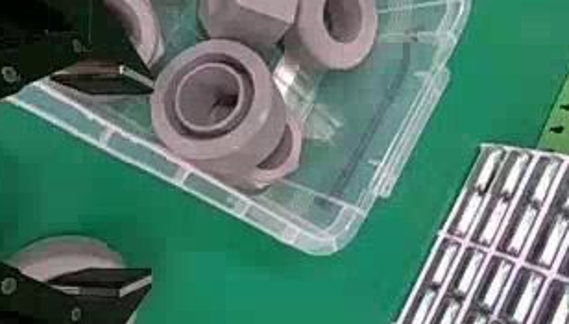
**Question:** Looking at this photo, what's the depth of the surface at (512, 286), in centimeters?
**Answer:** Looks like 48.2 centimeters.

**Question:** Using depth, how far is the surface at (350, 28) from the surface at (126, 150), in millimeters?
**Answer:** Close to 276 millimeters.

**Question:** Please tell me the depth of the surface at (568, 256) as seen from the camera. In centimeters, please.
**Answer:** 45.4 centimeters from the camera.

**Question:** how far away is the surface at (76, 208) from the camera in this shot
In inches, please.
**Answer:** Its depth is about 14.2 inches.

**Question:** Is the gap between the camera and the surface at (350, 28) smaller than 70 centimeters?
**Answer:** Yes

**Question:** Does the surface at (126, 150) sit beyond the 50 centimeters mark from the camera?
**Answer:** No

